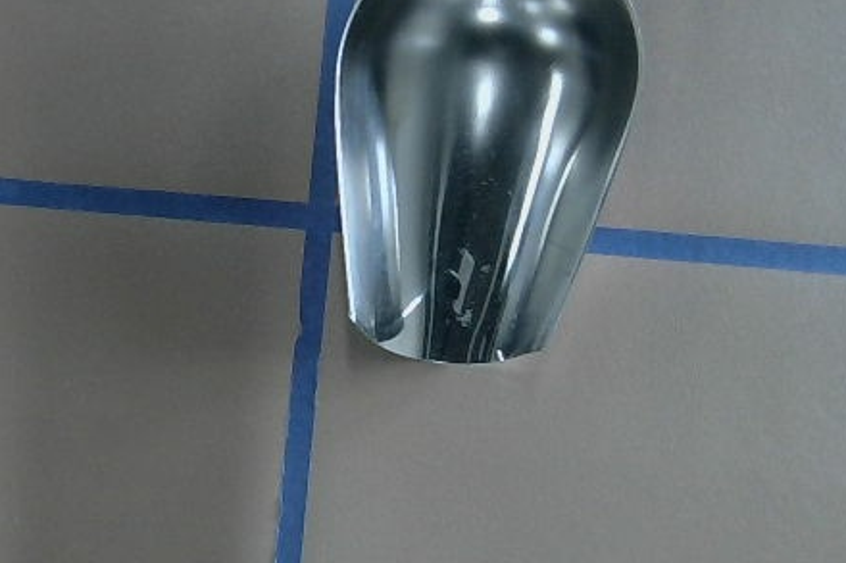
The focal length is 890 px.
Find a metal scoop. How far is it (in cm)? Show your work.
Pixel: (487, 127)
Endpoints: (335, 101), (633, 101)
Size in the image = 633 - 335 = 298 px
Real size ≈ 9.6 cm
Depth = focal length × real size / size in the image = 890 × 9.6 / 298 = 28.7 cm
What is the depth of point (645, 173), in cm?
32.3
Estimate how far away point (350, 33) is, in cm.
28.8
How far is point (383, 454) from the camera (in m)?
0.331
